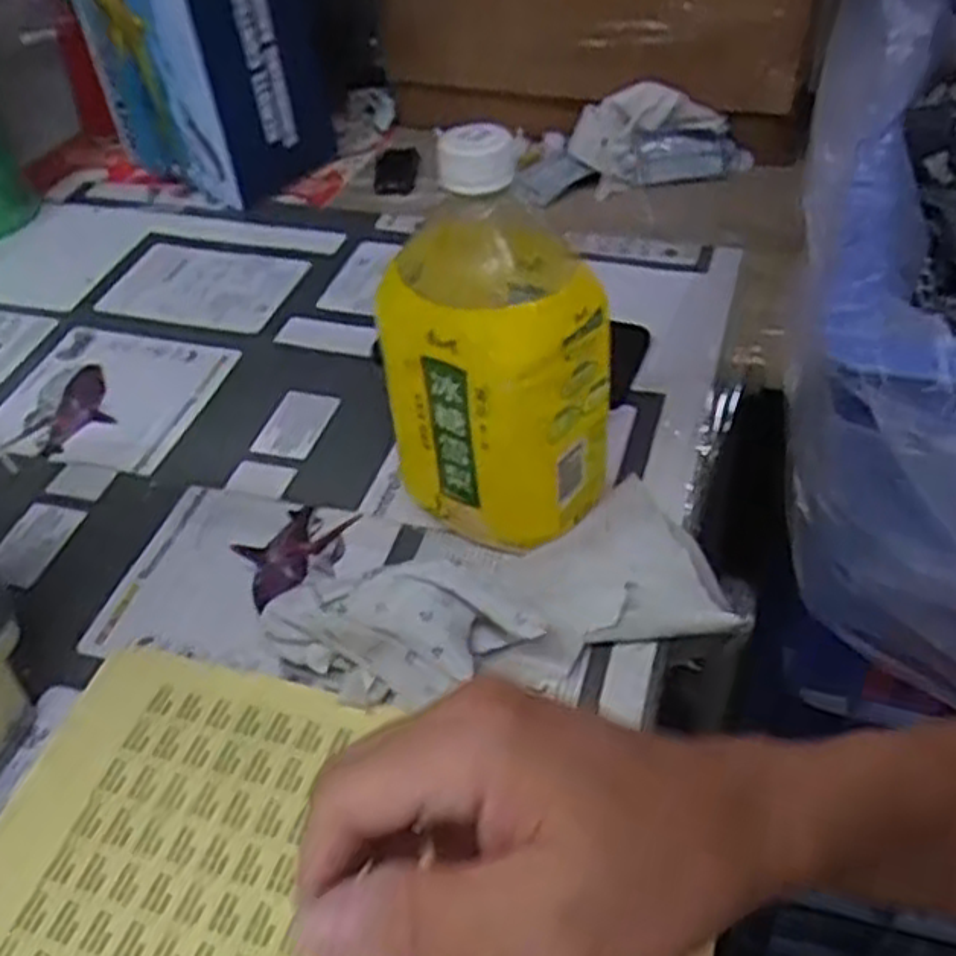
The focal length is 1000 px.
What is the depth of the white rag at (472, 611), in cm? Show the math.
Edges: (288, 663), (691, 539)
True span ≈ 19.4 cm
Apparent span = √((691 - 288)² + (663 - 539)²) = 422 px
Distance = focal length × true span / apparent span = 1000 × 19.4 / 422 = 46.0 cm
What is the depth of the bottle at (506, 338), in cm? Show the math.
Edges: (493, 127), (493, 547)
True span ≈ 19.5 cm
Apparent span = 547 - 127 = 420 px
Distance = focal length × true span / apparent span = 1000 × 19.5 / 420 = 46.4 cm
